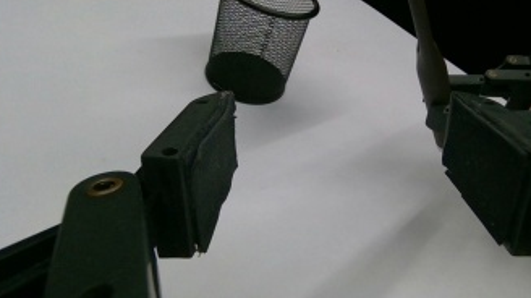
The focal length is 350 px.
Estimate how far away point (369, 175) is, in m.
0.323
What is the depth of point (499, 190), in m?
0.079
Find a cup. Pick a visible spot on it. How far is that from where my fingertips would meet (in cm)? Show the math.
Where the fingertips would meet: pixel (350, 123), depth ≈ 11.2 cm
Cup: pixel (258, 33), depth ≈ 29.2 cm
Forward = object depth - fingertip depth = 29.2 - 11.2 = 18.0 cm
Right of the fingertips ≈ -6.0 cm
Down from the fingertips ≈ -7.2 cm
Distance = sqrt(forward^2 + right^2 + down^2) = sqrt(18.0^2 + (-6.0)^2 + (-7.2)^2) = 20.3 cm
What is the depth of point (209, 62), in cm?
33.5
